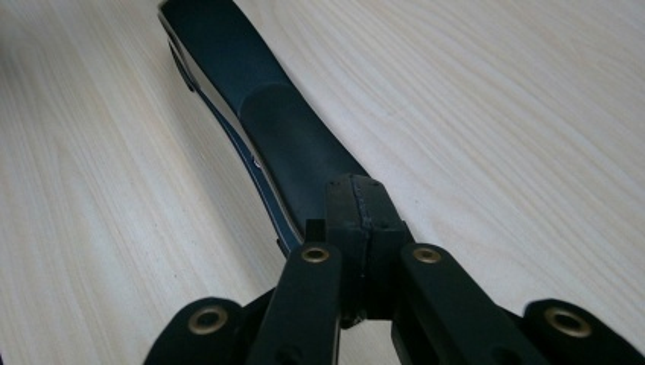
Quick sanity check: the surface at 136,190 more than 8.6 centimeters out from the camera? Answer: yes
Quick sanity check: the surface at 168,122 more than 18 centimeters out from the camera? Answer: yes
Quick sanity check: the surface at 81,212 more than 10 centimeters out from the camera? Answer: yes
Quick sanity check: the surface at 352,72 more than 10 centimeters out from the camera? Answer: yes
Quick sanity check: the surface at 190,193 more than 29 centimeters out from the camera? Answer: no
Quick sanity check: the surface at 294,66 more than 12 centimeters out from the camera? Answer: yes
